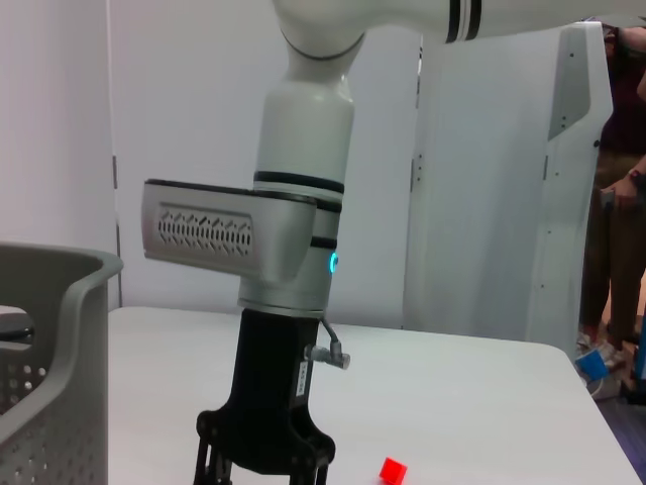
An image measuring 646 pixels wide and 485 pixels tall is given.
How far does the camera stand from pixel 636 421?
1.920 metres

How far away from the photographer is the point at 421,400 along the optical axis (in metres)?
0.597

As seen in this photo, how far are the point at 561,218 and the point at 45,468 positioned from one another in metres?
1.377

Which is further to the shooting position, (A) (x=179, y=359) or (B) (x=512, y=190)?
(B) (x=512, y=190)

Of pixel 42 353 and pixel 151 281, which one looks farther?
pixel 151 281

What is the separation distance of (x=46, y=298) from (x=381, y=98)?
0.526m

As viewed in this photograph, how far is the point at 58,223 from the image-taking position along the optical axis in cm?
70.8

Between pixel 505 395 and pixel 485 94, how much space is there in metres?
0.384

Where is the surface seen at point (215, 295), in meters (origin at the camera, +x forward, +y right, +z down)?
(0.849, -0.139, 0.068)

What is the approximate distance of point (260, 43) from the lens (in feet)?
2.514

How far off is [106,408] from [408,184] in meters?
0.547

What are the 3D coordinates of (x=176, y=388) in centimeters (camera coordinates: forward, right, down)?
(60.6, -13.8, 14.0)

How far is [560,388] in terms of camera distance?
2.085ft

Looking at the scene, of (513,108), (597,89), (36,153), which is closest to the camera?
(36,153)

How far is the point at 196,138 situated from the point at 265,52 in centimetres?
14.2

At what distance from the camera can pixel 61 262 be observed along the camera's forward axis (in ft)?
1.127

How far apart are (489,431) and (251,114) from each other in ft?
1.552

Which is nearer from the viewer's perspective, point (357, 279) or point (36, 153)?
point (36, 153)

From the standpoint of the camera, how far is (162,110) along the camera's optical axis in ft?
2.612

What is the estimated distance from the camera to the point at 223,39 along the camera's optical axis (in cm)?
76.9

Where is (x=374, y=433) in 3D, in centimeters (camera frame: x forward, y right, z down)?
(53.4, 5.1, 16.2)

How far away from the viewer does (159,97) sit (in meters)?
0.793

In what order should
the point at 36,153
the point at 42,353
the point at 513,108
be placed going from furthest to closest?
the point at 513,108
the point at 36,153
the point at 42,353
